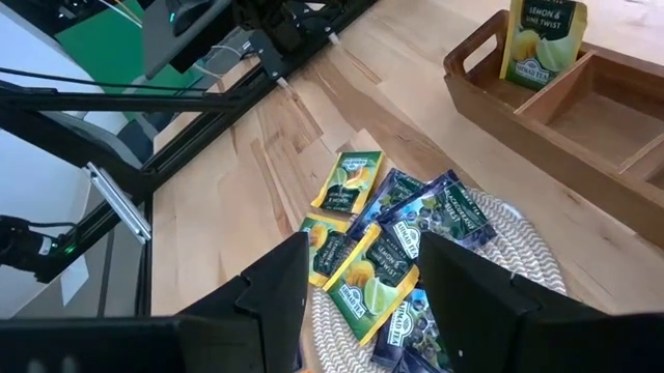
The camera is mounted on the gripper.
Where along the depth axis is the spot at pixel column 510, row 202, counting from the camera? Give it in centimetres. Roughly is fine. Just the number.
27
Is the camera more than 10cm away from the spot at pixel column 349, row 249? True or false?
True
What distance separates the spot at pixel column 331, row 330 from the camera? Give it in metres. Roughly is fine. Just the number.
0.29
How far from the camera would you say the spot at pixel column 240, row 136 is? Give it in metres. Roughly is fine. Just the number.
0.54
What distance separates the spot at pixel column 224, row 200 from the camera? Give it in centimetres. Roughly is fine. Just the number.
47
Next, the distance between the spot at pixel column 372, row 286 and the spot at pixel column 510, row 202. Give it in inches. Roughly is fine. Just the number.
5
